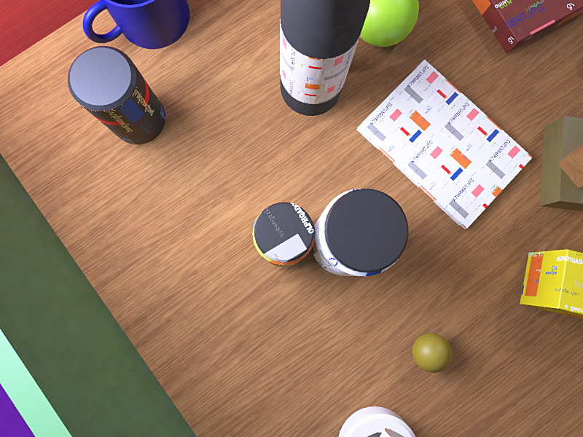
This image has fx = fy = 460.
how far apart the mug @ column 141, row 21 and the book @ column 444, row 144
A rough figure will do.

38 cm

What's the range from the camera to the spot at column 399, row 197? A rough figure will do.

56 cm

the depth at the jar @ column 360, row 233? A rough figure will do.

40 cm

